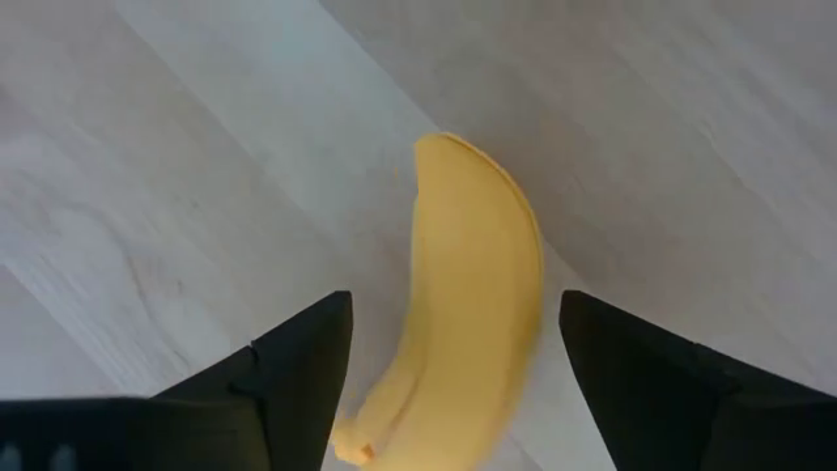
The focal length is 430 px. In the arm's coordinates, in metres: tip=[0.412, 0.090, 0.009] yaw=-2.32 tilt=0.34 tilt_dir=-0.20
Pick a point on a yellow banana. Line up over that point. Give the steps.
Yellow banana: at (472, 301)
Where the gripper would land: (461, 313)
Gap right in the image: about 0.003 m
Gap up in the image: about 0.004 m
Image right, in the arm's axes = (cos(yaw), sin(yaw)) = (cos(-2.32), sin(-2.32)) = (-0.681, -0.732)
Image up, in the arm's axes = (-sin(yaw), cos(yaw)) = (0.732, -0.681)
Move = gap right * image right + gap up * image up = 0.003 * (-0.681, -0.732) + 0.004 * (0.732, -0.681) = (0.001, -0.005) m
New position = tip + move = (0.412, 0.090) + (0.001, -0.005) = (0.413, 0.085) m
Length of the move = sqrt(0.001^2 + (-0.005)^2) = 0.005 m
Lined up already (within 0.02 m)? 0.005 < 0.02, so yes
